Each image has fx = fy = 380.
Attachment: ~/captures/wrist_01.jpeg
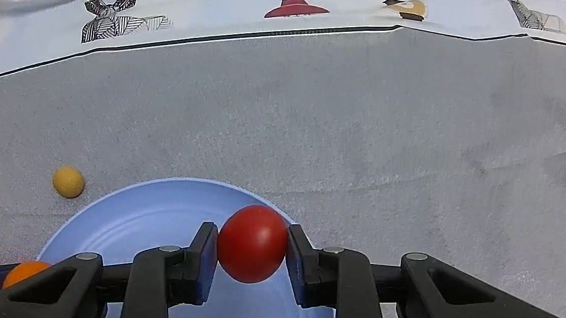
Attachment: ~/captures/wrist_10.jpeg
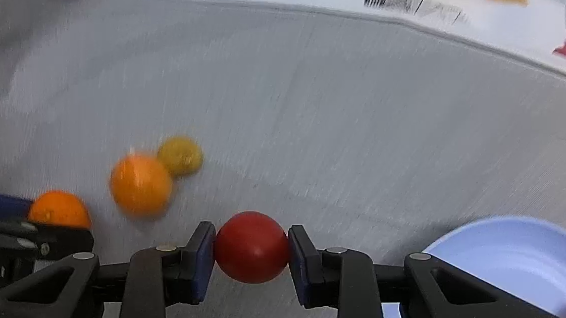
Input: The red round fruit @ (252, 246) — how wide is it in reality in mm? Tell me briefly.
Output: Something like 28 mm.
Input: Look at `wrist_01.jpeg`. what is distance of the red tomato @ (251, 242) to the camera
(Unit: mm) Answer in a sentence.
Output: That's 133 mm.
